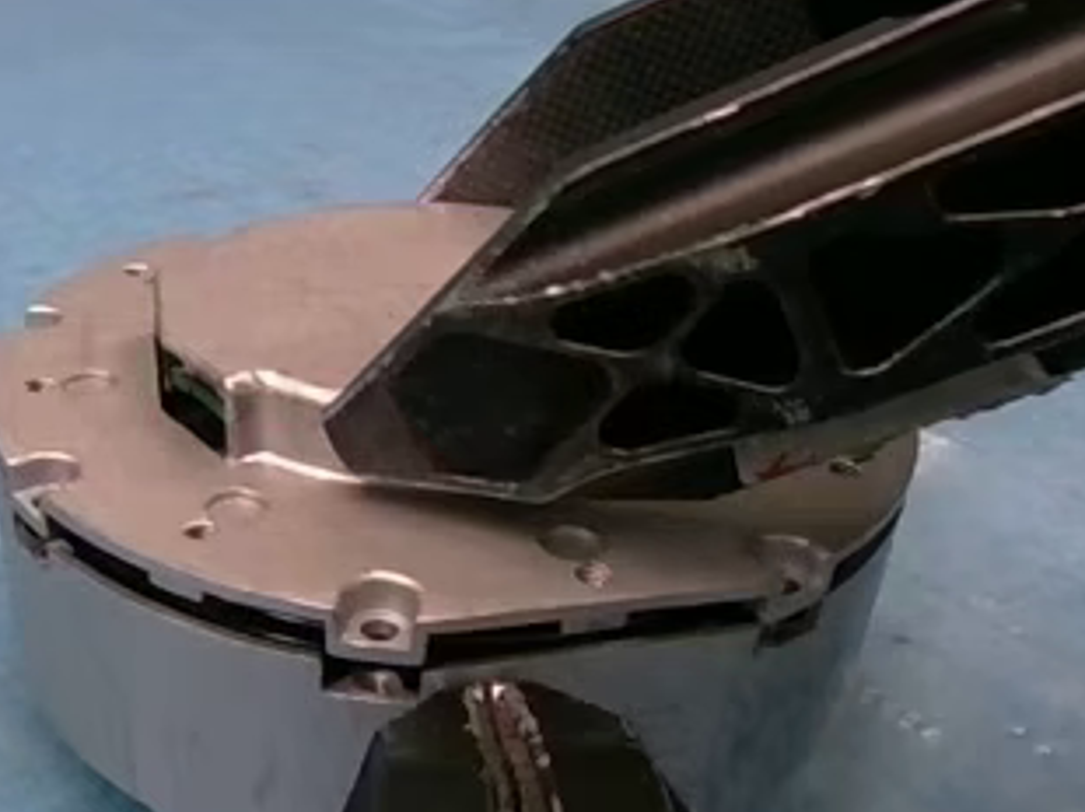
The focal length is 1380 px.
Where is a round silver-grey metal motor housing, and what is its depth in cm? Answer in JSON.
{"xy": [232, 607], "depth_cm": 10.5}
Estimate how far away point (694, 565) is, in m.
0.10
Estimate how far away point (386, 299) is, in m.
0.13
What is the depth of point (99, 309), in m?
0.14
